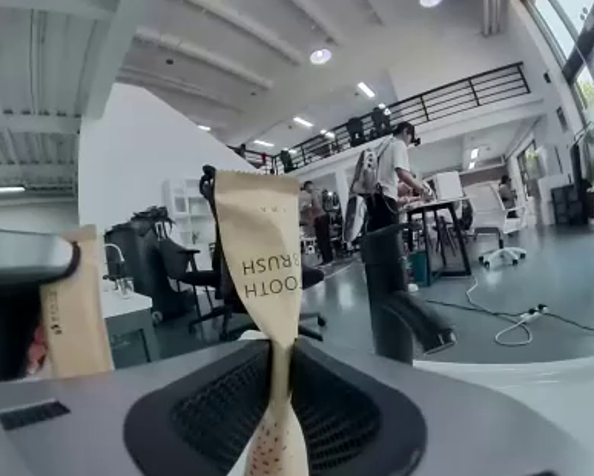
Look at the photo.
Question: Looking at this photo, what's the depth of the point at (458, 295) (meters)?
Answer: 1.62 meters.

Question: Report the depth value at the point at (289, 22). Use meters.
Answer: 4.25 meters.

Question: how far away is the point at (261, 290) from the camera in this shot
Use meters.
Answer: 0.11 meters.

Question: i need the depth for the point at (467, 59)
Use meters.
Answer: 3.58 meters.

Question: Which is the far one, the point at (297, 43) or the point at (89, 138)?
Answer: The point at (297, 43).

Question: How long would a straight line from the point at (458, 295) to the point at (261, 290) be (meters)?
Answer: 2.03 meters.

